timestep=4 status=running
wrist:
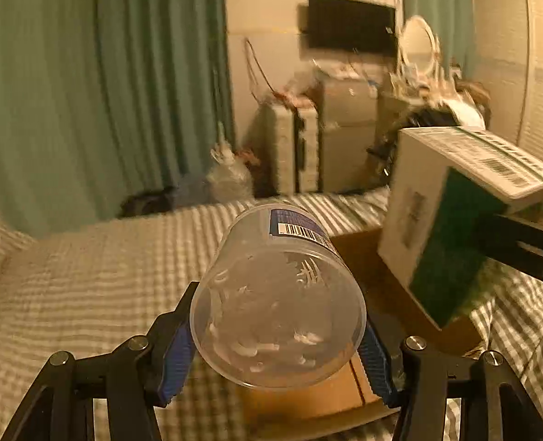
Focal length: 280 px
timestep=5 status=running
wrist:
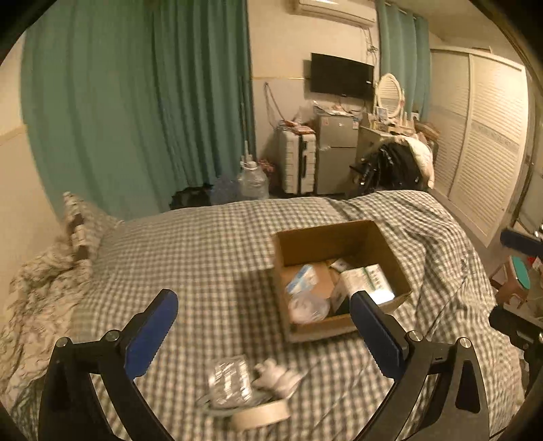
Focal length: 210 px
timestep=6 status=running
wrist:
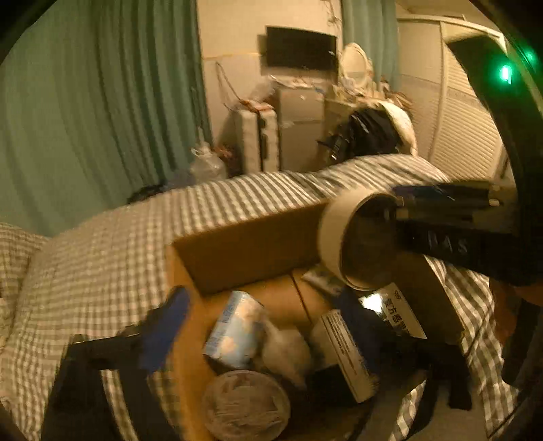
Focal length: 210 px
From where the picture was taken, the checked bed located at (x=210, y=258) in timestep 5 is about 49 centimeters away.
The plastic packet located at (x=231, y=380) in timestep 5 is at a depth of 28 centimeters.
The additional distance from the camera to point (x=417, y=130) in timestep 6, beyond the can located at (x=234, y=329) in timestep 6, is 155 centimeters.
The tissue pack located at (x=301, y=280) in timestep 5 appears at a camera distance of 37 centimeters.
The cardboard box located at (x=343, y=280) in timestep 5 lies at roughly 32 centimeters from the camera.
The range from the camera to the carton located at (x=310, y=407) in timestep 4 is 24 centimeters.
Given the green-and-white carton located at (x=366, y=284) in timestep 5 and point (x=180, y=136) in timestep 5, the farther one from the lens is point (x=180, y=136) in timestep 5.
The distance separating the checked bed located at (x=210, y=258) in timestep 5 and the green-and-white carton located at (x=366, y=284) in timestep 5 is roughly 35 centimeters.
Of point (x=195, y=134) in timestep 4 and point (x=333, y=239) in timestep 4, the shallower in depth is point (x=333, y=239) in timestep 4.
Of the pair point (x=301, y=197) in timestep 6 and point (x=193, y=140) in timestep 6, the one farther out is point (x=193, y=140) in timestep 6.
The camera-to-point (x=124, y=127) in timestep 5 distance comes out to 101 centimeters.
